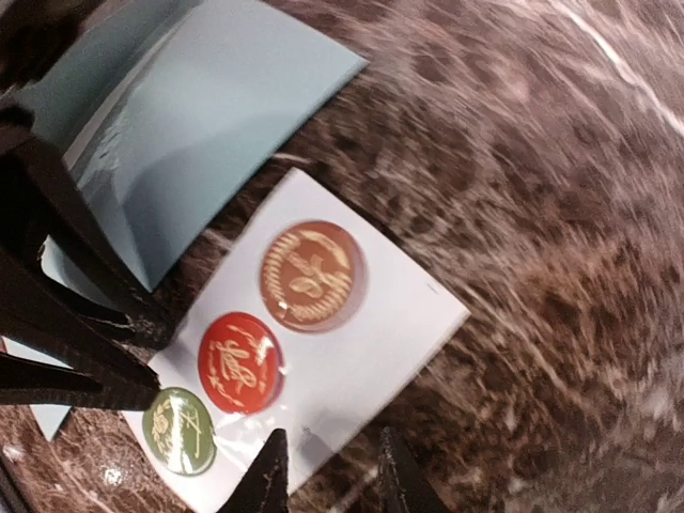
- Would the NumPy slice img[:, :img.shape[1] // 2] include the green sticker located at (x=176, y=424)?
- Yes.
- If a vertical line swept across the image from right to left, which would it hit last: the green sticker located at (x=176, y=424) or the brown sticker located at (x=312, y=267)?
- The green sticker.
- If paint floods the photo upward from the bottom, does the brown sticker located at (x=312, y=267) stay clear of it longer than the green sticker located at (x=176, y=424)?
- Yes.
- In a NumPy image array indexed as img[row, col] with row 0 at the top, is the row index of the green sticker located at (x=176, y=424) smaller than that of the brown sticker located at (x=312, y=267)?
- No.
